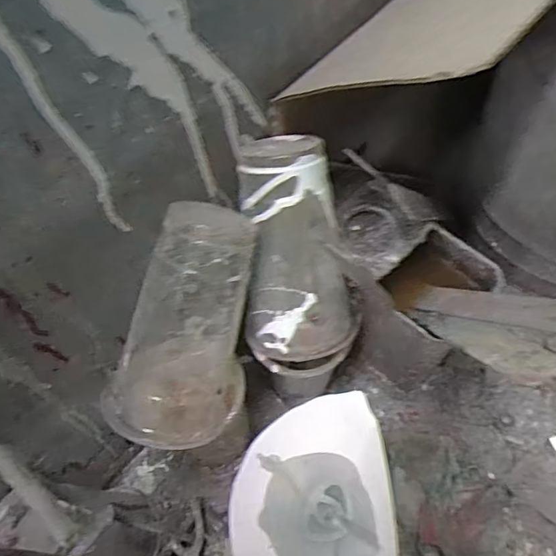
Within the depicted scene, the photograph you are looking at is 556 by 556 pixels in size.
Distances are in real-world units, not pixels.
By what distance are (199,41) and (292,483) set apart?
0.32m

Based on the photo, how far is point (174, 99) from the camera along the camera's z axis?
31.5 cm

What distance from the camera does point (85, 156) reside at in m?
0.29

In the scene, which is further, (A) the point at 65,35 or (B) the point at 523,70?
(B) the point at 523,70

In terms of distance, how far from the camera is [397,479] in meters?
0.53

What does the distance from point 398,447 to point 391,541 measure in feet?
0.63

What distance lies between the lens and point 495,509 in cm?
50.0

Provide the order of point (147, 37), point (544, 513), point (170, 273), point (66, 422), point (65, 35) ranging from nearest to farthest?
point (65, 35) < point (147, 37) < point (170, 273) < point (66, 422) < point (544, 513)

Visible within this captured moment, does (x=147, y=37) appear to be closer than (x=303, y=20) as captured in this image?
Yes

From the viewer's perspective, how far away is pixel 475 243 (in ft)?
2.08

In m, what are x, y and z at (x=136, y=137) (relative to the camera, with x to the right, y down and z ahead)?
(-0.083, -0.082, 0.310)

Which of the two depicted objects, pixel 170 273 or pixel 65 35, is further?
pixel 170 273

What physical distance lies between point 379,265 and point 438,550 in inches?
10.74

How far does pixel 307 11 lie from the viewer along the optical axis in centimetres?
36.2

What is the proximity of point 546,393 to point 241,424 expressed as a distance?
1.042 ft

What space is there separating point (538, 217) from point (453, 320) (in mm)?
175

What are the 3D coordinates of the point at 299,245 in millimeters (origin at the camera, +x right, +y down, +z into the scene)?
(15, -24, 377)

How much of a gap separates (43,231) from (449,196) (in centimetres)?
49.9

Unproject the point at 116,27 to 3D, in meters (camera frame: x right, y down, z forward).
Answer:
(-0.079, -0.122, 0.257)

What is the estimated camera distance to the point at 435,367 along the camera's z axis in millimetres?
585

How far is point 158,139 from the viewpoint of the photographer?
0.33 m

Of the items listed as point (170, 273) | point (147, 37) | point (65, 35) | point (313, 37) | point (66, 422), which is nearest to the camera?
point (65, 35)

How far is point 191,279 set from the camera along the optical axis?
0.36 m
